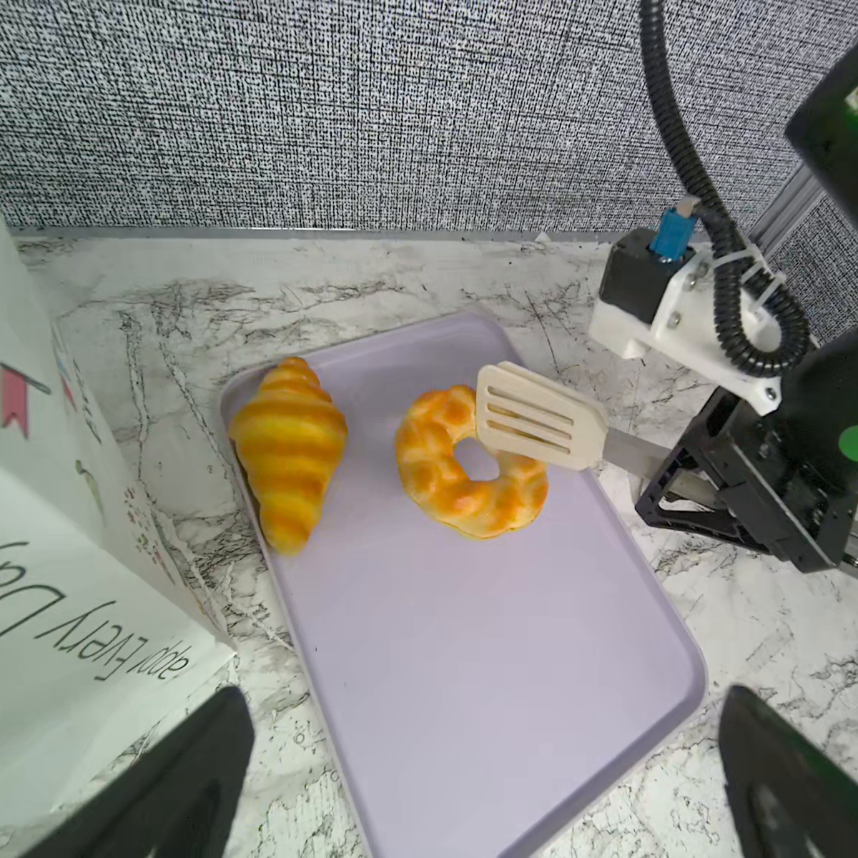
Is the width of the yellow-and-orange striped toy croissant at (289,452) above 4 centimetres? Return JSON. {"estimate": true}
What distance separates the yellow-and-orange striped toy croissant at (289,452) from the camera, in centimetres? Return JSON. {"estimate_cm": 33.8}
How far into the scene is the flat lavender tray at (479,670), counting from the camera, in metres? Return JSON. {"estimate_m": 0.342}
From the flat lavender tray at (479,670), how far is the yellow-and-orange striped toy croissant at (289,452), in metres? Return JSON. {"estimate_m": 0.197}
